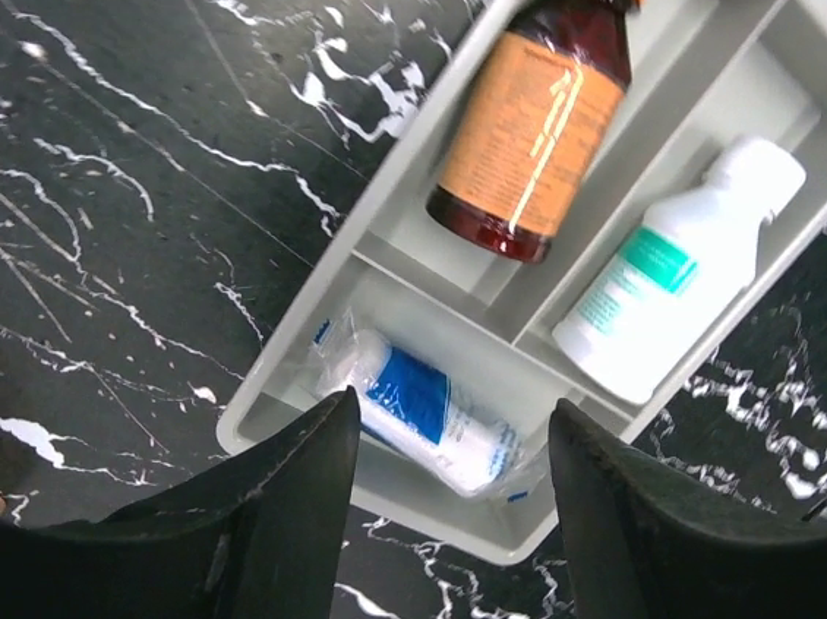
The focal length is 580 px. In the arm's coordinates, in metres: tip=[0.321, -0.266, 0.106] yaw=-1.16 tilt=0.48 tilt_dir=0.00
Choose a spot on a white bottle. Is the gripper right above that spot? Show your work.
White bottle: pixel (678, 271)
Where the gripper would land: (409, 290)
Error right in the image: about 0.087 m
Error up in the image: about 0.017 m
Image right, in the arm's axes = (cos(yaw), sin(yaw)) = (cos(-1.16), sin(-1.16)) = (0.399, -0.917)
Image up, in the arm's axes = (-sin(yaw), cos(yaw)) = (0.917, 0.399)
Move = error right * image right + error up * image up = 0.087 * (0.399, -0.917) + 0.017 * (0.917, 0.399) = (0.050, -0.073) m
Goal = tip + move = (0.321, -0.266) + (0.050, -0.073) = (0.371, -0.339) m
Length of the move = sqrt(0.050^2 + (-0.073)^2) = 0.088 m
Lined up (within 0.02 m)? 0.088 >= 0.02, so no
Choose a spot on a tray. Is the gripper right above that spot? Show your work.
Tray: pixel (766, 57)
Where the gripper would land: (409, 290)
Error right in the image: about 0.136 m
Error up in the image: about 0.084 m
Image right, in the arm's axes = (cos(yaw), sin(yaw)) = (cos(-1.16), sin(-1.16)) = (0.399, -0.917)
Image up, in the arm's axes = (-sin(yaw), cos(yaw)) = (0.917, 0.399)
Move = error right * image right + error up * image up = 0.136 * (0.399, -0.917) + 0.084 * (0.917, 0.399) = (0.131, -0.091) m
Goal = tip + move = (0.321, -0.266) + (0.131, -0.091) = (0.452, -0.357) m
Length of the move = sqrt(0.131^2 + (-0.091)^2) = 0.160 m
Lined up (within 0.02 m)? 0.160 >= 0.02, so no
